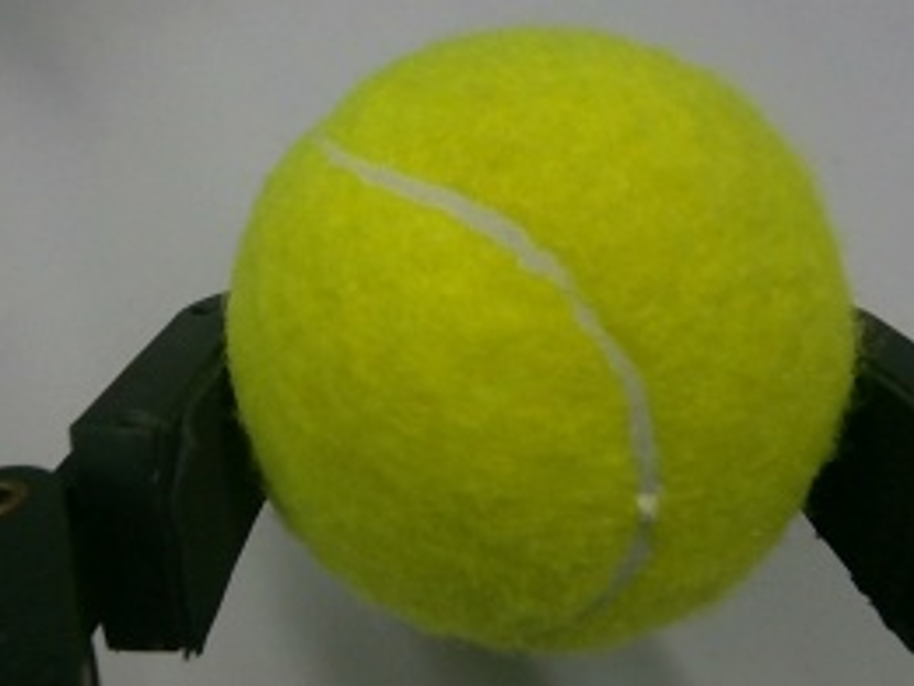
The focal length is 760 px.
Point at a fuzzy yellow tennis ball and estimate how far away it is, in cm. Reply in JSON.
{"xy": [541, 306], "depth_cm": 5.8}
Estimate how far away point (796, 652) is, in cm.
12.9
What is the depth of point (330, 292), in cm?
6.2
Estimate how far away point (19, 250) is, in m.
0.166
